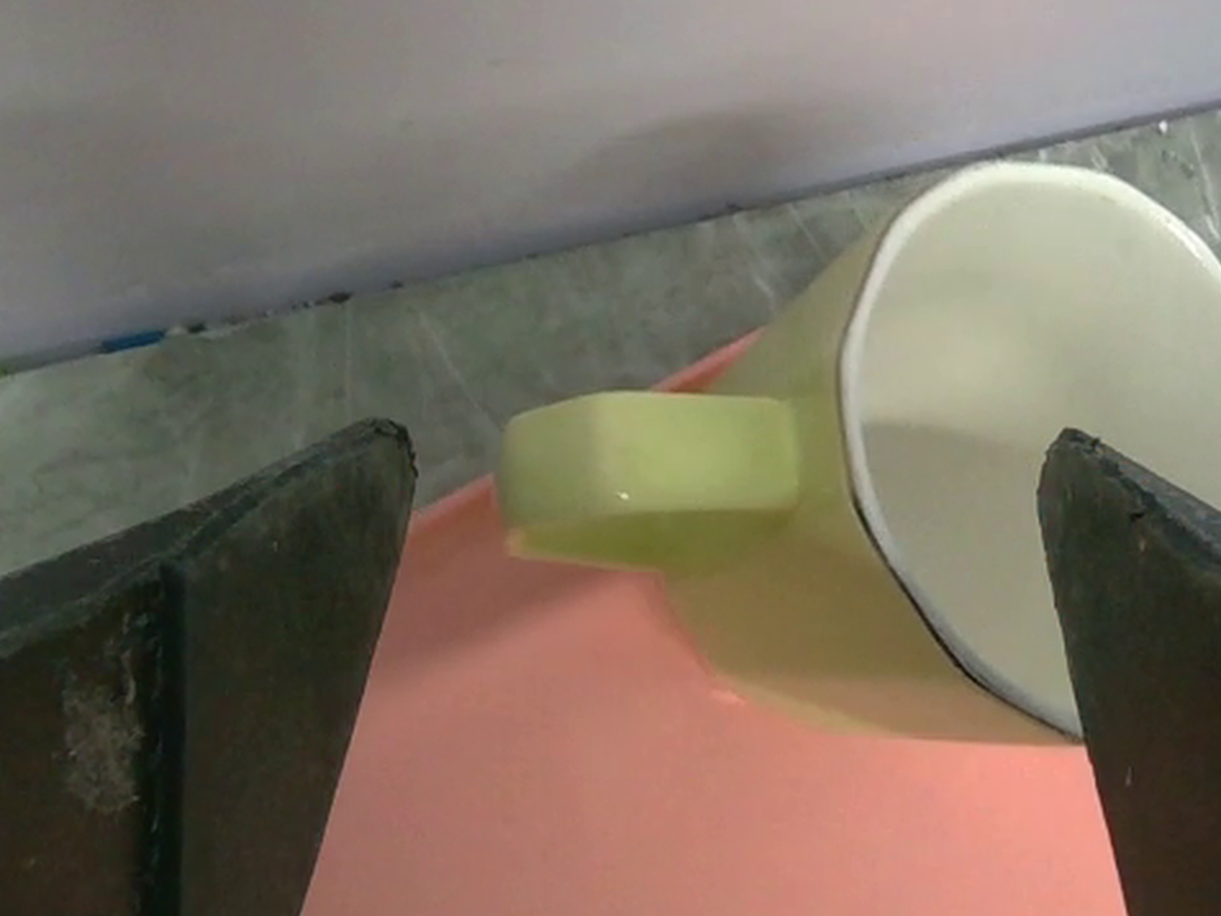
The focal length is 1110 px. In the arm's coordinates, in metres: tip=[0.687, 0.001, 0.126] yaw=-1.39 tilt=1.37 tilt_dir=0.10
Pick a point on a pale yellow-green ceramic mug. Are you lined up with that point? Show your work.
Pale yellow-green ceramic mug: at (824, 486)
Where the gripper would land if it went straight down: (718, 442)
Gap right in the image ≈ 0.009 m
Gap up in the image ≈ -0.009 m
Image right, in the arm's axes = (cos(yaw), sin(yaw)) = (cos(-1.39), sin(-1.39)) = (0.180, -0.984)
Image up, in the arm's axes = (-sin(yaw), cos(yaw)) = (0.984, 0.180)
Move = gap right · image right + gap up · image up = 0.009 · (0.180, -0.984) + (-0.009) · (0.984, 0.180) = (-0.007, -0.010) m
Goal = tip + move = (0.687, 0.001) + (-0.007, -0.010) = (0.680, -0.009) m
Length of the move = √((-0.007)² + (-0.010)²) = 0.012 m
Lined up (within 0.02 m)? 0.012 < 0.02, so yes
